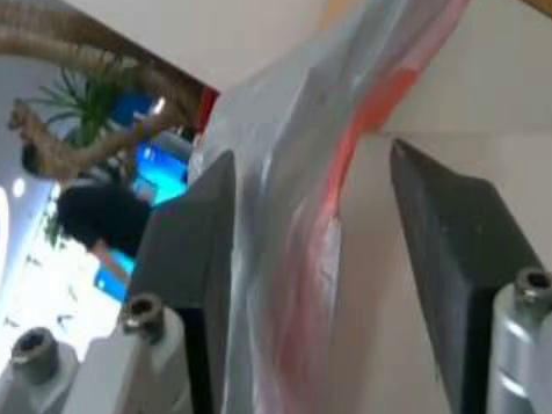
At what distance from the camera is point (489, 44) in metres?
0.38

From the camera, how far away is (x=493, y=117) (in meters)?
0.40

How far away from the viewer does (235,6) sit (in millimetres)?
814

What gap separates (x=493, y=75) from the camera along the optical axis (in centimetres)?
38.6

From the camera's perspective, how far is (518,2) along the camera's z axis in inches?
14.23

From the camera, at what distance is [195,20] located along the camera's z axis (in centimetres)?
84.1

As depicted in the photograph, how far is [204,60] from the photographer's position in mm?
873

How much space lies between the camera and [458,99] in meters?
0.40
